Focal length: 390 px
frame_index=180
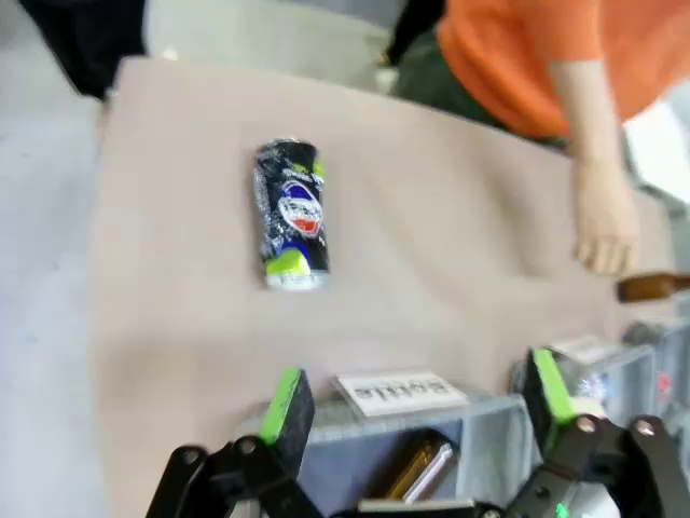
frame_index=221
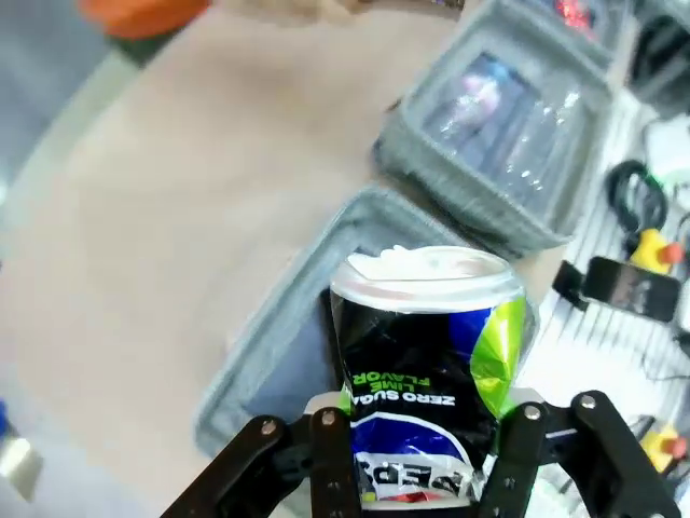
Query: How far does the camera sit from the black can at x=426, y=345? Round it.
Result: 4 inches
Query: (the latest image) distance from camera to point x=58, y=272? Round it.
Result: 15 inches
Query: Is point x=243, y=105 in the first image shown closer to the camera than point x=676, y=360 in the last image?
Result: yes
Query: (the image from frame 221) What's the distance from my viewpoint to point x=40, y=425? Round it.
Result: 14 inches
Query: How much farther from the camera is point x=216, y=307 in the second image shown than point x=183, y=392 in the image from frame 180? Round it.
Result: 3 inches
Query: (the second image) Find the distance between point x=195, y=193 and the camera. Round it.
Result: 16 inches
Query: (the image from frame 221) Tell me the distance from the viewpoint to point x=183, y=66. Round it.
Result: 17 inches
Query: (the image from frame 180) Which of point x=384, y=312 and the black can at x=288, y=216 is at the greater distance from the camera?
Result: point x=384, y=312
